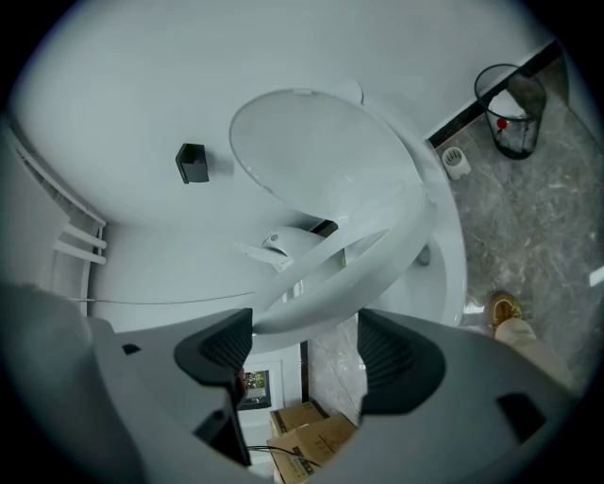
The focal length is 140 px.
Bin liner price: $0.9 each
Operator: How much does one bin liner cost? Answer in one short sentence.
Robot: One bin liner costs $0.9.
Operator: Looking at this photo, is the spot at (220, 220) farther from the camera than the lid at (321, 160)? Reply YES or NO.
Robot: YES.
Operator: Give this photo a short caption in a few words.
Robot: Gripper at a white toilet
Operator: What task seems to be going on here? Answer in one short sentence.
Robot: The gripper seems to be raising or lowering a toilet seat.
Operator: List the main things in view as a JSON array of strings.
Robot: ["toilet", "toilet lid", "toilet seat", "black box on the wall", "mesh waste bin", "cardboard boxes", "shoe", "gripper fingers"]
